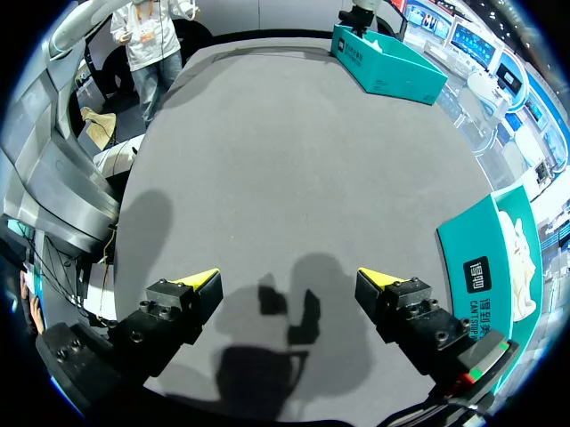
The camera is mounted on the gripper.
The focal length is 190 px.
### Please report the distance between the lens and the spot at x=305, y=84. Round it. Write numbers in words.
forty-four centimetres

### Could you work out the distance between the spot at x=430, y=241 and the spot at x=260, y=169? Round it. Write numbers in words.
thirty-three centimetres

### closer to camera: the spot at x=430, y=241 or the spot at x=270, y=124?
the spot at x=430, y=241

### please estimate depth for the spot at x=191, y=193
Round it. Write numbers in words.
twenty-nine centimetres

### I'd like the distance from the camera to the spot at x=438, y=122. Round it. Write numbers in words.
forty-two centimetres

### The spot at x=260, y=169 is how far from the camera? Round it. Write numbers in words.
thirty-two centimetres

